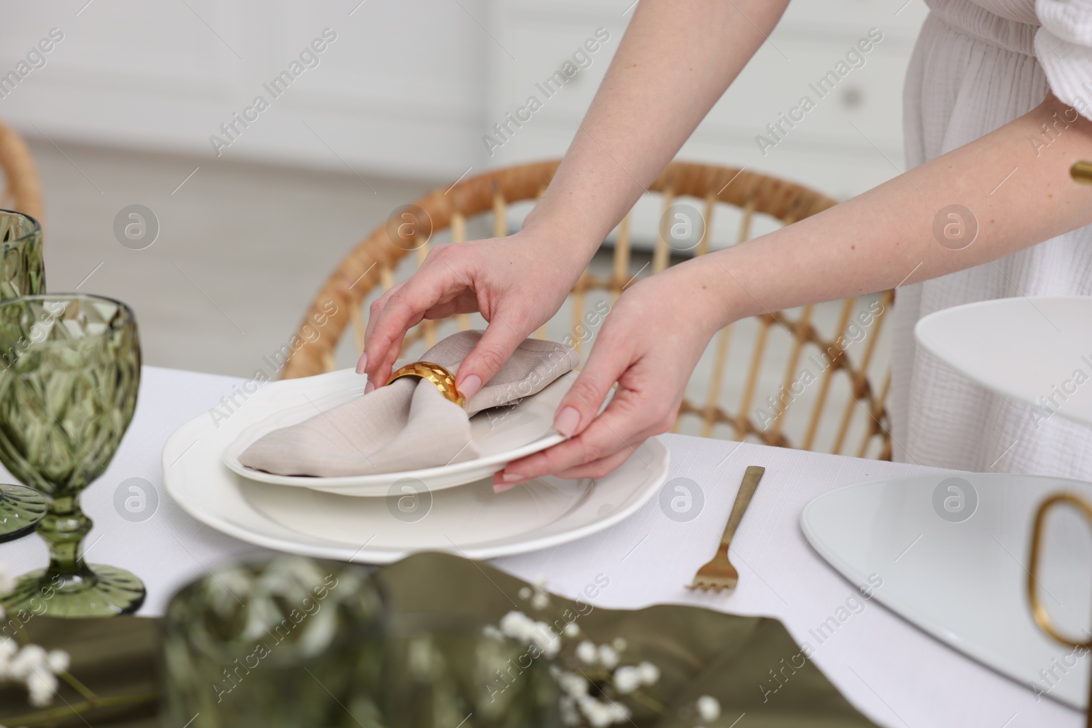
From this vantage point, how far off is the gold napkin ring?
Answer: 90.8 cm
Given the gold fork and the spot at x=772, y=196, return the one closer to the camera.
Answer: the gold fork
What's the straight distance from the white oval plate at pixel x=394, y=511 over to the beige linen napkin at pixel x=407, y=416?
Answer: 6.0 cm
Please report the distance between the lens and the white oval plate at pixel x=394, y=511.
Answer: 87.3 cm
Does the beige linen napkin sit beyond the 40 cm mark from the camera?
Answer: yes
